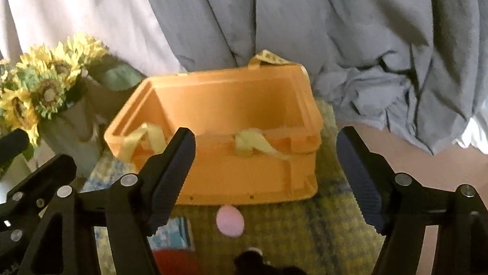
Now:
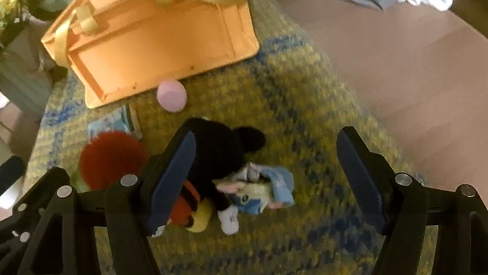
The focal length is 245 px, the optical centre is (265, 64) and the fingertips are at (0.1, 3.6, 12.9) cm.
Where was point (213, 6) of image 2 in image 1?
[285, 158]
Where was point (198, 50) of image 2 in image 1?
[260, 184]
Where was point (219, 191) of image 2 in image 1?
out of view
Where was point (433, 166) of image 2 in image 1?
out of view
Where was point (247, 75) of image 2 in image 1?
[301, 214]
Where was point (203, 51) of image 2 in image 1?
[265, 186]
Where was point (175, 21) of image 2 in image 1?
[246, 163]
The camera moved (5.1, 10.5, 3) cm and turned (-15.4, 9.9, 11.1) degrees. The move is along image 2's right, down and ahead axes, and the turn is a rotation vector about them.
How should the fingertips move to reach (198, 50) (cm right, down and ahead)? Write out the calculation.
In image 1: (260, 184)
Lens distortion: too large to triangulate
Depth by eye ≈ 32.3 cm
Right of the camera ≈ -9.1 cm
Down from the camera ≈ -1.9 cm
Offset = (right, down, depth) − fingertips = (-9.1, -1.9, 32.3) − (0.1, 3.6, 12.9) = (-9.2, -5.5, 19.4) cm
Would the fingertips close on that exact spot? no
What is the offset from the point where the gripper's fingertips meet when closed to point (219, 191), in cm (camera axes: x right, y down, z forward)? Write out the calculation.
In image 1: out of view, so can't triangulate
Depth by eye ≈ 17.0 cm
Right of the camera ≈ -3.6 cm
Down from the camera ≈ 9.9 cm
Offset = (right, down, depth) − fingertips = (-3.6, 9.9, 17.0) − (0.1, 3.6, 12.9) = (-3.7, 6.3, 4.1) cm
Would the fingertips close on that exact spot? no
